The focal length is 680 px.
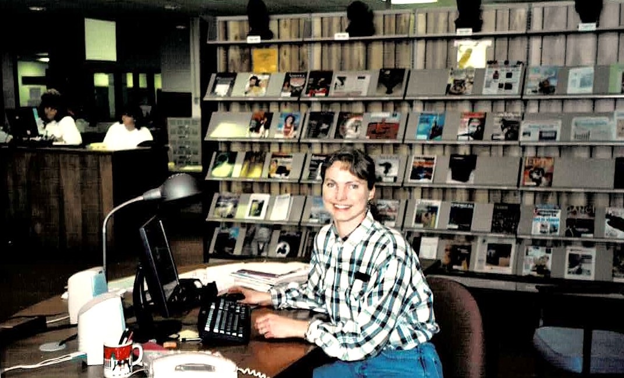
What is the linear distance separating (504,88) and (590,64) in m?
0.66

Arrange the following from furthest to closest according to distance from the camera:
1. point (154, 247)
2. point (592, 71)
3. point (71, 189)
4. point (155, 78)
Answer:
point (155, 78)
point (71, 189)
point (592, 71)
point (154, 247)

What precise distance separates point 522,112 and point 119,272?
157 inches

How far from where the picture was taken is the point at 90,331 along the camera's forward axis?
1891mm

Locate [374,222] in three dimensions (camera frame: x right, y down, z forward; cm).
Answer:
(22, 12, 235)

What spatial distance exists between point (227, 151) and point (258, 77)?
740 millimetres

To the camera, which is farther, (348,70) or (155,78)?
(155,78)

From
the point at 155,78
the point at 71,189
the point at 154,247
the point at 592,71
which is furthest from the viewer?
the point at 155,78

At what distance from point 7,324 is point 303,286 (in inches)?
40.9

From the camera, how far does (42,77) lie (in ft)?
49.2

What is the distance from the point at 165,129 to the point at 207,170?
5489 mm

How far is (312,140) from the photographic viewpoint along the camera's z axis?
18.7 feet

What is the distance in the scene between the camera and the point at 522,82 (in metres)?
5.23

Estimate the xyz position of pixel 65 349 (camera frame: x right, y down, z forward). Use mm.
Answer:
(-747, 486, 2055)

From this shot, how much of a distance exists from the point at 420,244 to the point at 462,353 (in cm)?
350

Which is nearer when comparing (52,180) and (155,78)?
(52,180)

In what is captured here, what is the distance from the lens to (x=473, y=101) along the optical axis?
5500 millimetres

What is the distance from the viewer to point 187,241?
8203 mm

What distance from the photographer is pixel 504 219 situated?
209 inches

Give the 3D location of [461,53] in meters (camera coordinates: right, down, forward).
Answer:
(1.20, -1.09, 5.46)

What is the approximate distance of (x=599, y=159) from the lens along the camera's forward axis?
16.7 feet

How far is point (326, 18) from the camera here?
19.1 ft
